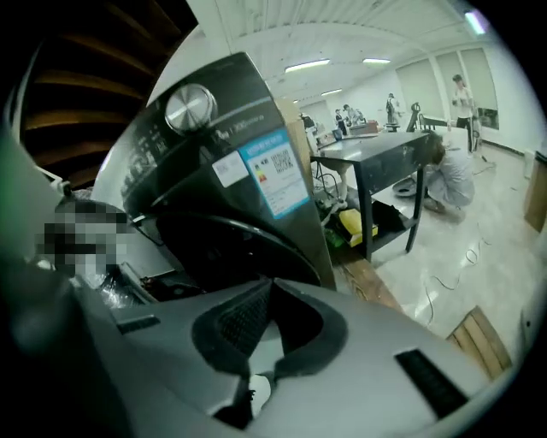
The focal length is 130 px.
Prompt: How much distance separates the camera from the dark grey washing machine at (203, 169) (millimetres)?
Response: Around 151 mm.

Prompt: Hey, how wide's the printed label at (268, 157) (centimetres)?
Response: Maybe 6.3 cm.

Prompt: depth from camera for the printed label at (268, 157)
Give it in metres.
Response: Roughly 0.158 m from the viewpoint.

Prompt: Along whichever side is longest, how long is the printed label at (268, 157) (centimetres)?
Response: Around 10.9 cm, longest side.

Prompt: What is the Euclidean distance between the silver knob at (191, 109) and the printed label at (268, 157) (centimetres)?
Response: Best guess: 11.4 cm.

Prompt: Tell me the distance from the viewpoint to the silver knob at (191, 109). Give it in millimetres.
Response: I'd estimate 108 mm.

